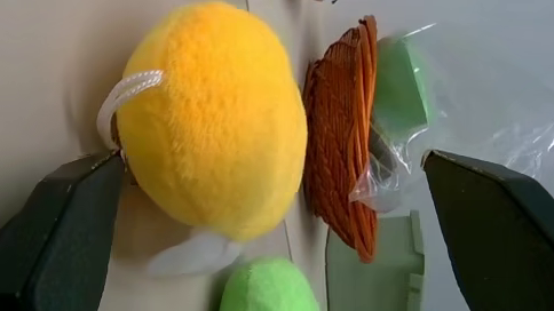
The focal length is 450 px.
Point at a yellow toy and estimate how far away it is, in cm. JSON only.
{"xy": [207, 103], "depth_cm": 10.3}
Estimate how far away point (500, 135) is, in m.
0.435
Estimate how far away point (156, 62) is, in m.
0.101
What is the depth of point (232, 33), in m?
0.109
